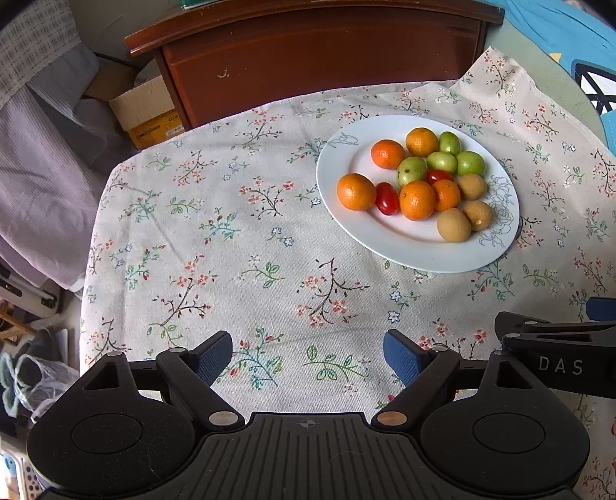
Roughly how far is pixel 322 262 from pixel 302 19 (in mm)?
279

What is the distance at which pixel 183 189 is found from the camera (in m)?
0.288

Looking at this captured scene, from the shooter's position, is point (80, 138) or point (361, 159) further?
point (80, 138)

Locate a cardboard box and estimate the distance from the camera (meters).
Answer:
[148,112], 0.388 meters

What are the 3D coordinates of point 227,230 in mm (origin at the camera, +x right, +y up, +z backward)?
(-74, 32, -254)

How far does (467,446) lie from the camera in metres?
0.046

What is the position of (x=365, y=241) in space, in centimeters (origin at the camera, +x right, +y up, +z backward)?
(4.3, 1.9, -21.9)

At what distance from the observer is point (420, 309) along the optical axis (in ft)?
0.663

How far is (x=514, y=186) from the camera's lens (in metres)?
0.253

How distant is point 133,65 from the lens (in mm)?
485

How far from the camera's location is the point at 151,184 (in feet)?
0.976

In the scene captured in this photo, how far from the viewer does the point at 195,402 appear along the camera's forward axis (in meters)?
0.067

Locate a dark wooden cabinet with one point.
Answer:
(316, 58)

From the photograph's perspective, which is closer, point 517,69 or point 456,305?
point 456,305

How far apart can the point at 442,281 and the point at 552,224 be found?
0.161 metres

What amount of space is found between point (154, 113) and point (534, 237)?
57.2 cm

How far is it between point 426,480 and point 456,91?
0.483 meters

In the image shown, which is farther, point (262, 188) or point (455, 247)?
point (262, 188)

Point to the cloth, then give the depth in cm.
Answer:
[231, 269], 23.3 cm

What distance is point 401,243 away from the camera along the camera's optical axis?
22.1 cm

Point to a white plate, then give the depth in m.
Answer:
[393, 246], 0.217 m
